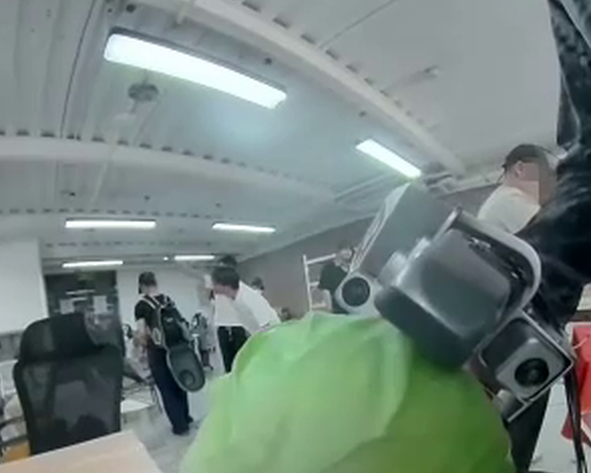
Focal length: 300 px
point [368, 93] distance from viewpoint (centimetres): 259.5
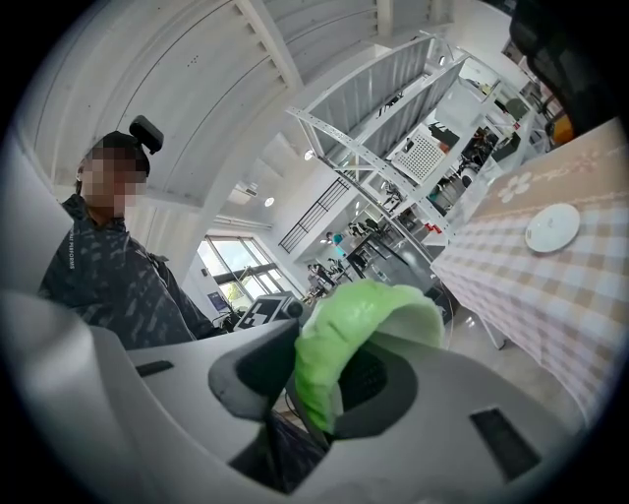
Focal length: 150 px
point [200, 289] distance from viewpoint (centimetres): 272.5
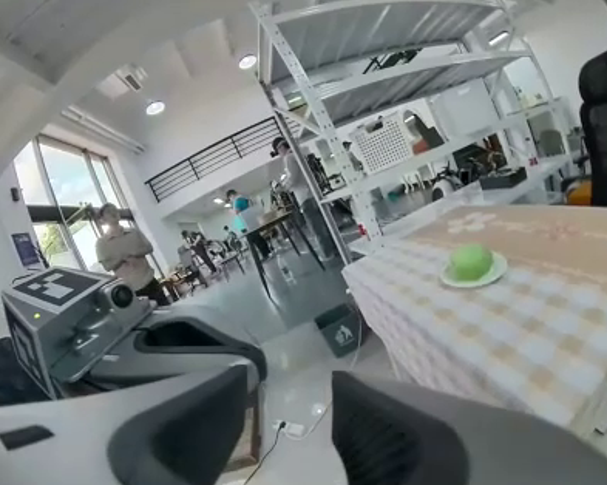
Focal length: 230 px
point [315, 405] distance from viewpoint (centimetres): 119.9
